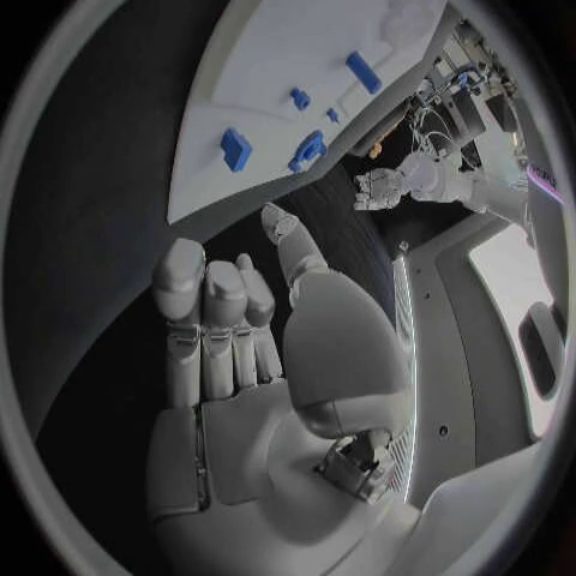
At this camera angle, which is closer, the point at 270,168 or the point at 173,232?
the point at 173,232

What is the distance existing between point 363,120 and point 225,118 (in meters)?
0.475

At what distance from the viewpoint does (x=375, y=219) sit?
7.608ft

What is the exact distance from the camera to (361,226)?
1.827m

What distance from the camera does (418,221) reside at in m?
1.844

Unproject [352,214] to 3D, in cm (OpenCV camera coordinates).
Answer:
(83.5, -70.0, 175.5)

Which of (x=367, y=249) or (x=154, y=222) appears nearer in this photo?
(x=154, y=222)

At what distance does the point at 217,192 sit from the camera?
17.4 cm

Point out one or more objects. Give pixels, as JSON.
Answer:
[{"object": "board", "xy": [312, 49]}]

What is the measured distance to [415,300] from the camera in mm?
1627

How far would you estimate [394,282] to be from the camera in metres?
2.043

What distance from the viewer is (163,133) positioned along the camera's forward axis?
7.1 centimetres

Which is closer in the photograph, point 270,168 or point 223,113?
point 223,113

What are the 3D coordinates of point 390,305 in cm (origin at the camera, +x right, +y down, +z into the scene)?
(133.6, 18.4, 172.4)

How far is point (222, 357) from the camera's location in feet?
0.266

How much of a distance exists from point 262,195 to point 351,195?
2096 mm

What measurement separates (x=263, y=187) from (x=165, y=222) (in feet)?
0.673

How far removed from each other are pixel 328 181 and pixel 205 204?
183.7cm
